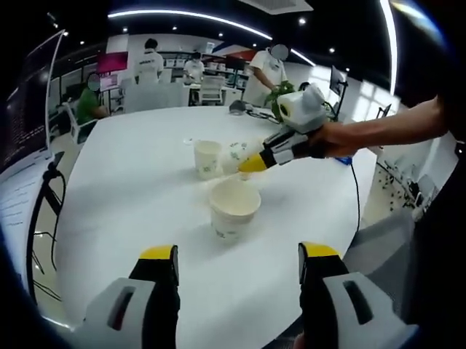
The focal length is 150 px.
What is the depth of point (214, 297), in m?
0.184
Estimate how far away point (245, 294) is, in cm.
19.7
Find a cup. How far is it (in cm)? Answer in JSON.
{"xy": [234, 200], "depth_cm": 23.1}
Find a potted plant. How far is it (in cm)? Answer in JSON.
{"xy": [285, 87], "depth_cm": 74.7}
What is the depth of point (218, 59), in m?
4.311
